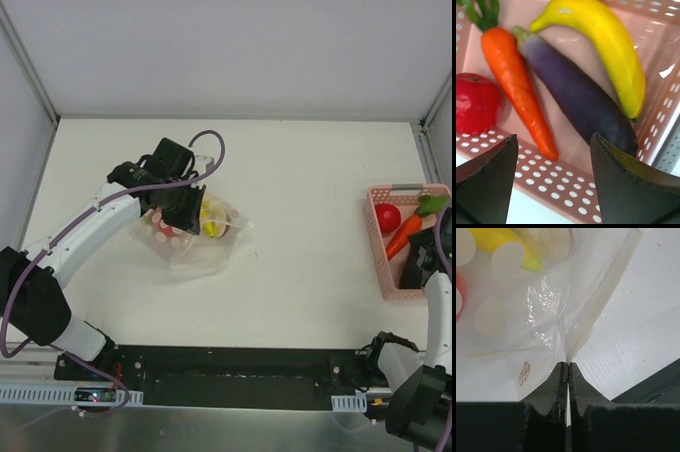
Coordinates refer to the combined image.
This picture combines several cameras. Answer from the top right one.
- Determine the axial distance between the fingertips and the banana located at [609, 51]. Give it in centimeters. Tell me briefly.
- Approx. 8.6 cm.
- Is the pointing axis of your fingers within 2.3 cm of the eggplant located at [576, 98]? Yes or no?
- No.
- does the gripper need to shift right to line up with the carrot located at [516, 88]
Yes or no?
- No.
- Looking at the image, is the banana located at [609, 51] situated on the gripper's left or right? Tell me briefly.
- Right, judging by the image.
